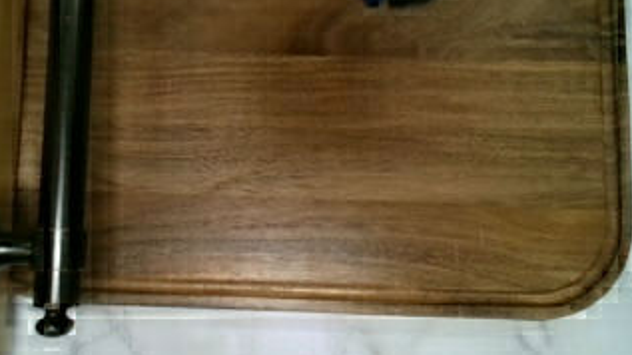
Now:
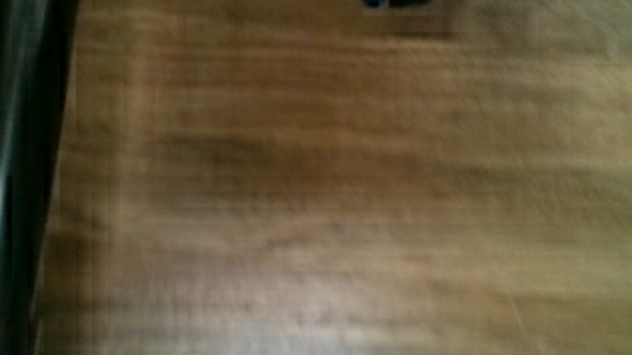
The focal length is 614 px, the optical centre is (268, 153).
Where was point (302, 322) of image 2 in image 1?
[239, 229]
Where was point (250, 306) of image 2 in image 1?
[207, 223]
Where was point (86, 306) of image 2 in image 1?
[109, 229]
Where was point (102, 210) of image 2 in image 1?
[113, 174]
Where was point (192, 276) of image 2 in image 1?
[171, 208]
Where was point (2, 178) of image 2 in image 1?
[64, 156]
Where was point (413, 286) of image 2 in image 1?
[302, 203]
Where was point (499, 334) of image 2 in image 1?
[353, 226]
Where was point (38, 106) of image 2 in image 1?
[78, 117]
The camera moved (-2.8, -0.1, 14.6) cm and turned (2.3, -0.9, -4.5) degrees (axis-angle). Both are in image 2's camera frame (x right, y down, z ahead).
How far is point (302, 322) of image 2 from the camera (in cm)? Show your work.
Same point in image 1: (239, 229)
Lens distortion: small
Corrected for the turn = (239, 229) rotated by (-2.3, 0.9, 4.5) degrees = (242, 252)
Disparity in y = 252 - 322 = -70 px
Pixels from centre = 252 - 153 = 99 px
Depth = (focal length × move down - pixels from centre × move ahead) / disparity = (614 × (-0.1) - 99 × 14.6) / (-70) = (-61.4 - 1445.4) / (-70) = -1506.8 / (-70) = 21.5 cm
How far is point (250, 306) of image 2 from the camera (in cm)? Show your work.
Same point in image 1: (207, 223)
Lens distortion: small
Corrected for the turn = (207, 223) rotated by (-2.3, 0.9, 4.5) degrees = (210, 243)
Disparity in y = 243 - 306 = -63 px
Pixels from centre = 243 - 153 = 90 px
Depth = (focal length × move down - pixels from centre × move ahead) / disparity = (614 × (-0.1) - 90 × 14.6) / (-63) = (-61.4 - 1314) / (-63) = -1375.4 / (-63) = 21.8 cm
